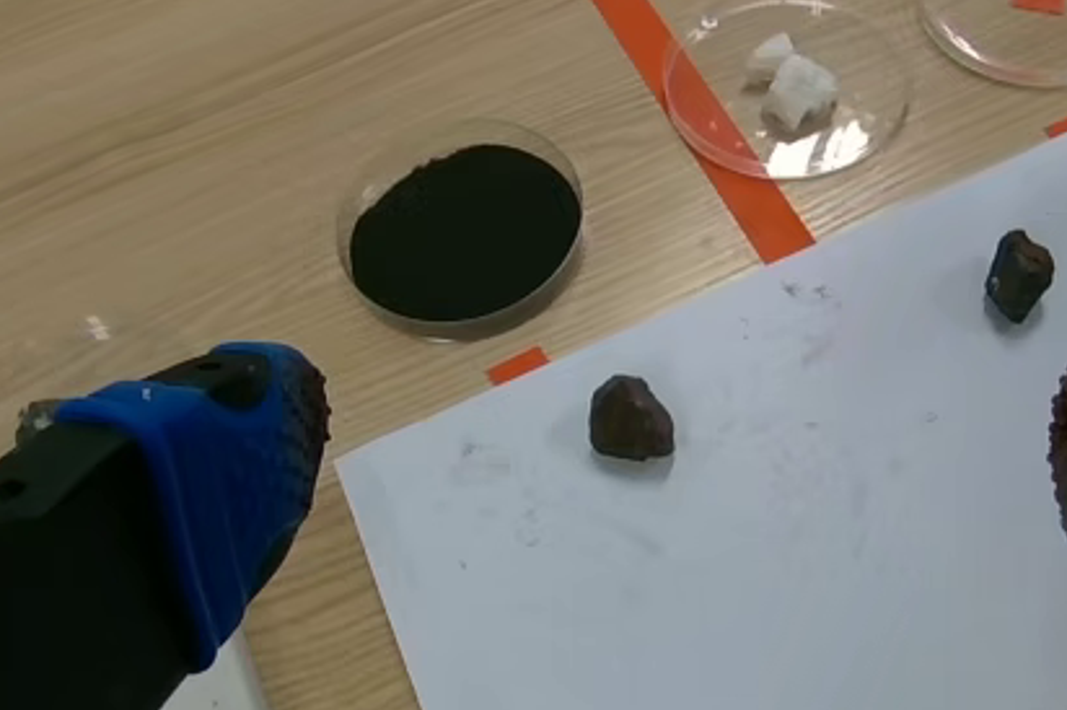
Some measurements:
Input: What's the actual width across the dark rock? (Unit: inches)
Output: 1.0 in
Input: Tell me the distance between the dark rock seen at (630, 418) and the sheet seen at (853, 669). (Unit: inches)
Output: 3.9 in
